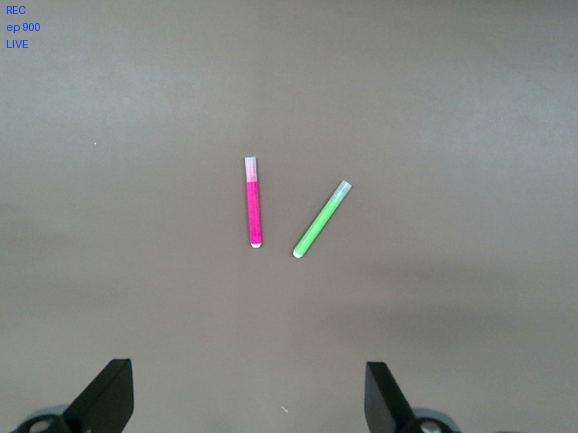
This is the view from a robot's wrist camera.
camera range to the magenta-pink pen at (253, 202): 57.8 cm
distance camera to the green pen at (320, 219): 58.4 cm
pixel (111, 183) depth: 57.9 cm
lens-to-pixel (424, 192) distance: 59.1 cm
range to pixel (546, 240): 60.6 cm
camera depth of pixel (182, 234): 59.2 cm
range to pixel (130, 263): 59.7 cm
